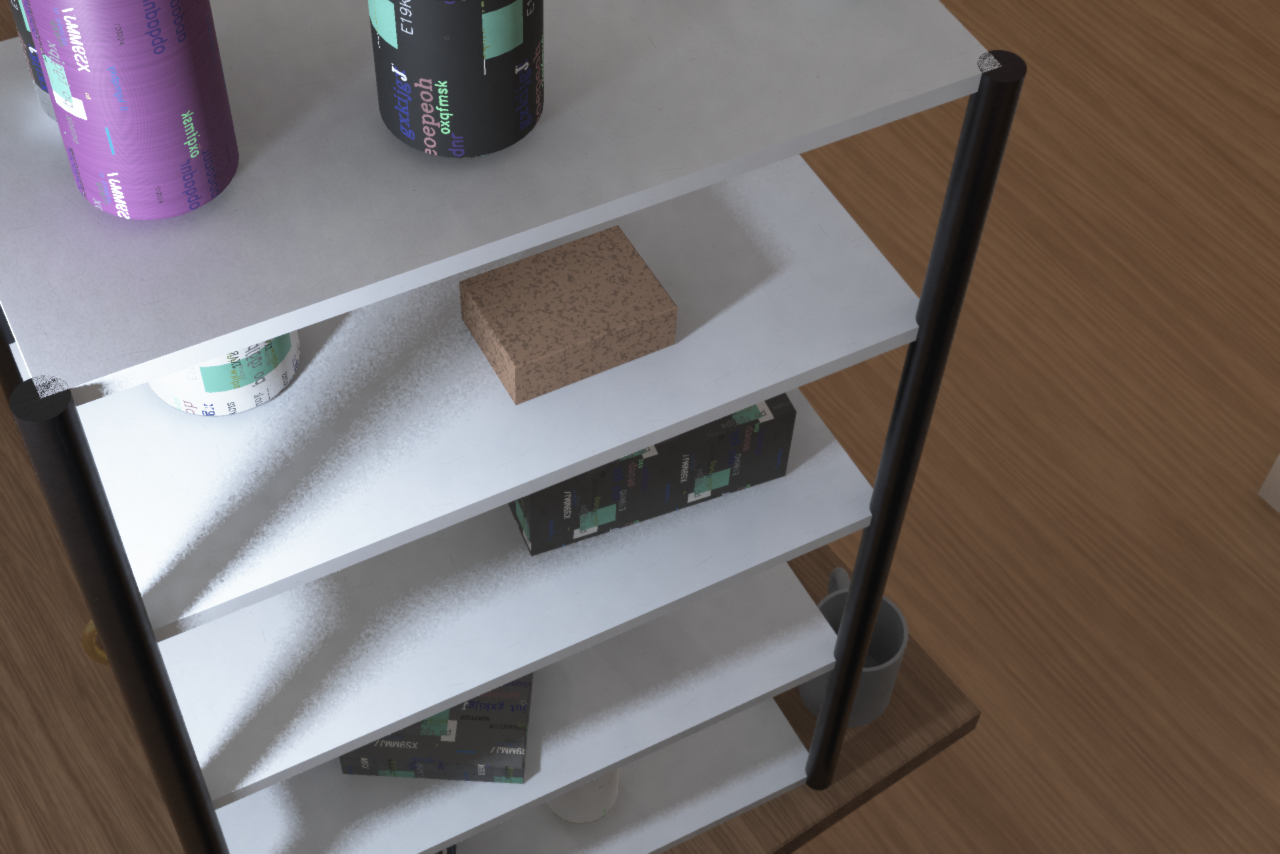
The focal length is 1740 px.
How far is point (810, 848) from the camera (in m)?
2.123
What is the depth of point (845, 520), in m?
1.004
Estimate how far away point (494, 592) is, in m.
0.965
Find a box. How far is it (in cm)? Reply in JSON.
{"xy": [567, 313], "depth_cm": 83.6}
